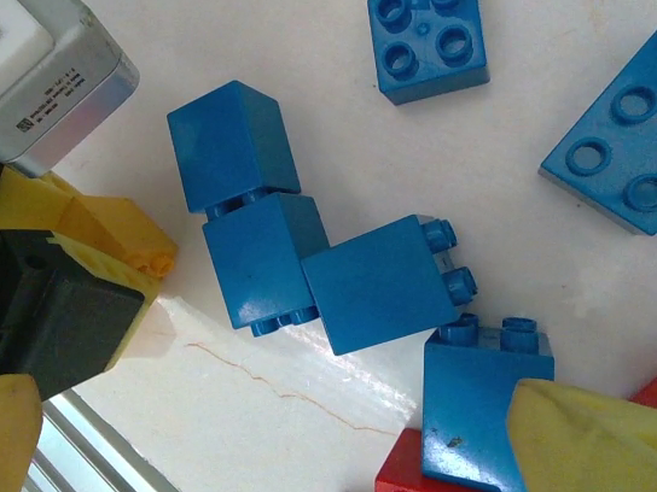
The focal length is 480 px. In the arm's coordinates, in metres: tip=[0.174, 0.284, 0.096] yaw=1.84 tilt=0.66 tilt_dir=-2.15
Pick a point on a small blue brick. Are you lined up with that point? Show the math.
Small blue brick: at (387, 285)
Where the gripper would land, going straight down: (356, 346)
Gap right in the picture ≈ 0.008 m
Gap up in the picture ≈ 0.019 m
Picture right, in the arm's axes = (cos(yaw), sin(yaw)) = (cos(1.84), sin(1.84)) = (-0.266, 0.964)
Picture up, in the arm's axes = (-sin(yaw), cos(yaw)) = (-0.964, -0.266)
Move = gap right × picture right + gap up × picture up = 0.008 × (-0.266, 0.964) + 0.019 × (-0.964, -0.266) = (-0.020, 0.003) m
Goal = tip + move = (0.174, 0.284) + (-0.020, 0.003) = (0.154, 0.287) m
Distance to move = √((-0.020)² + 0.003²) = 0.02022 m
Lined up (within 0.02 m)? 0.02022 ≥ 0.02, so no
